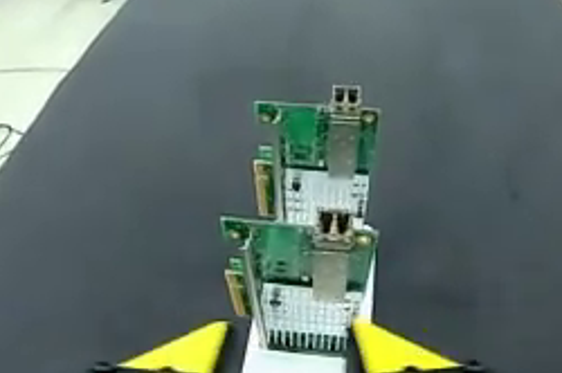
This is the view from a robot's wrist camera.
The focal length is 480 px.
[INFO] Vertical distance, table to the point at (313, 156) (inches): 4
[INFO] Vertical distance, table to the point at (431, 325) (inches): 0
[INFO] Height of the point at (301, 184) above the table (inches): 4
